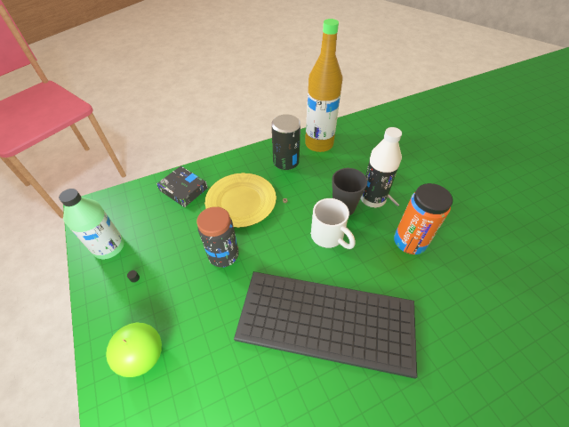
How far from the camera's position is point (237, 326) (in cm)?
57.4

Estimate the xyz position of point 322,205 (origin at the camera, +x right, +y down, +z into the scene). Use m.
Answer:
(0.077, -0.015, 0.678)

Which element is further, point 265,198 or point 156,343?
point 265,198

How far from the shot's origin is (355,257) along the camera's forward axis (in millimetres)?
670

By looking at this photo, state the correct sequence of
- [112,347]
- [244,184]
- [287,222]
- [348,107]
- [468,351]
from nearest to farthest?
[112,347]
[468,351]
[287,222]
[244,184]
[348,107]

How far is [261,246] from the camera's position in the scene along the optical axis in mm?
687

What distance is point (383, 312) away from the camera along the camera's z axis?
0.582m

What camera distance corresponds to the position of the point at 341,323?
57.1 centimetres

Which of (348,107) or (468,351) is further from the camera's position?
(348,107)

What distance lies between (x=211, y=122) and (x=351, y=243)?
187.2 centimetres

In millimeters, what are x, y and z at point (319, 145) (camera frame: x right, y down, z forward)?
(90, -174, 848)

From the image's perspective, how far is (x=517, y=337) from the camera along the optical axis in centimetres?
57.1

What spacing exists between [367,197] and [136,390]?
564mm

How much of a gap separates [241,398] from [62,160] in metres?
2.087

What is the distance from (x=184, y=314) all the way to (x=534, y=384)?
0.589 meters

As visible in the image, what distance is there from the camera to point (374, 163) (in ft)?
2.169

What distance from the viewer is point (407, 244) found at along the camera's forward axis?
65.0 cm
